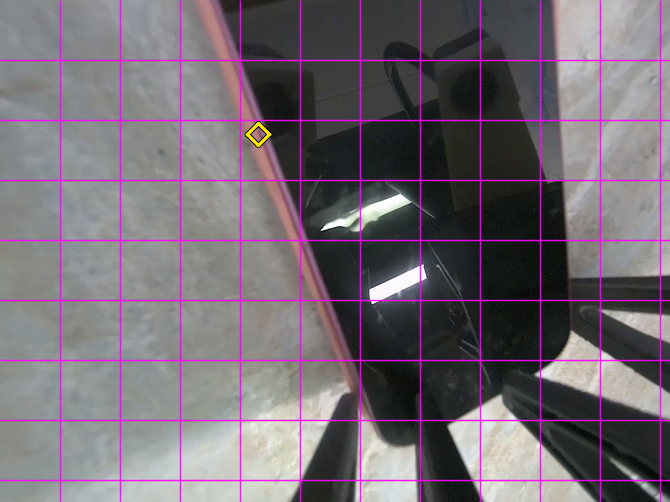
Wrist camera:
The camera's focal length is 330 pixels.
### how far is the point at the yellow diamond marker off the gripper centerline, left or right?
left by 2.5 cm

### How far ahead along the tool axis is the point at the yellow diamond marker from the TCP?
~0.6 cm

